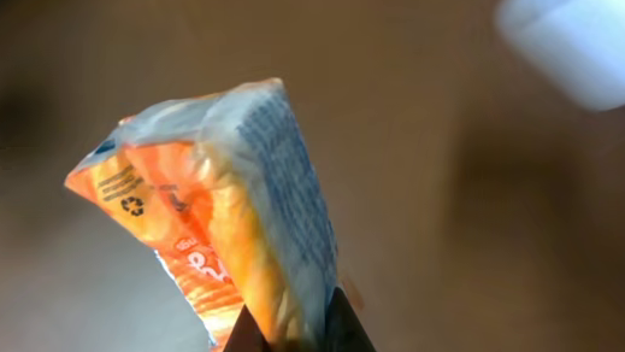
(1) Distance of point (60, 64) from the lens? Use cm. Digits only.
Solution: 31.0
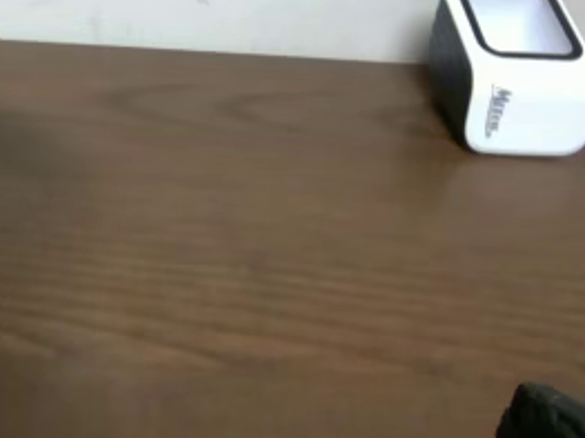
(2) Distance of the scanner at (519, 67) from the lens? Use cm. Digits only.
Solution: 48.2
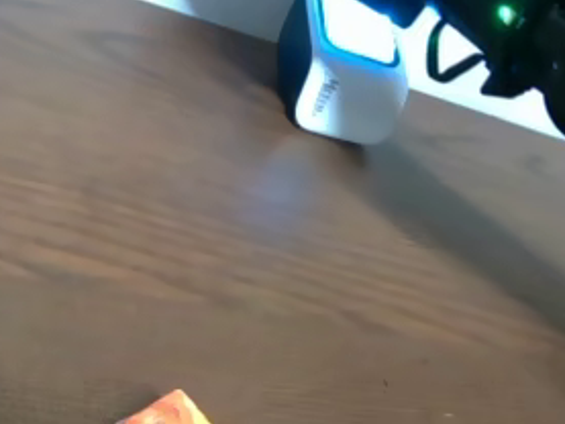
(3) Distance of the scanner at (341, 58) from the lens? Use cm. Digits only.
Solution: 48.3
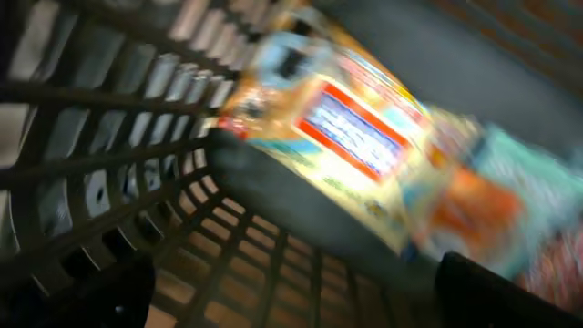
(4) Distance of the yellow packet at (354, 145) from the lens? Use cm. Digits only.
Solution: 24.8
